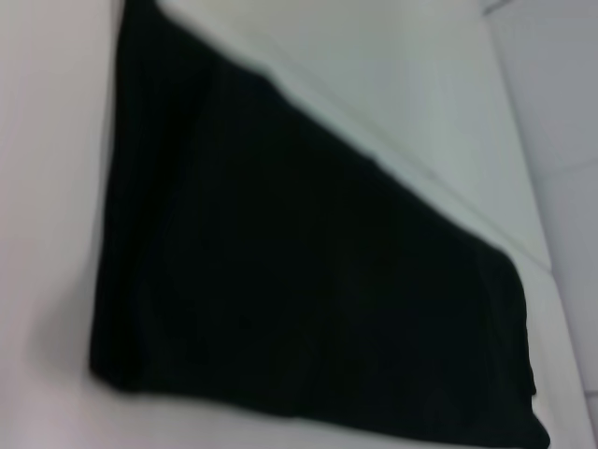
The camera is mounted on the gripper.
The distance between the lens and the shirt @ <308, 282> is 351 millimeters.
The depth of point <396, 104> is 569 millimeters.
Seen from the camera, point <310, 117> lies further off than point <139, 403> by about 182 millimeters.
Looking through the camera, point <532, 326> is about 752 millimeters away.
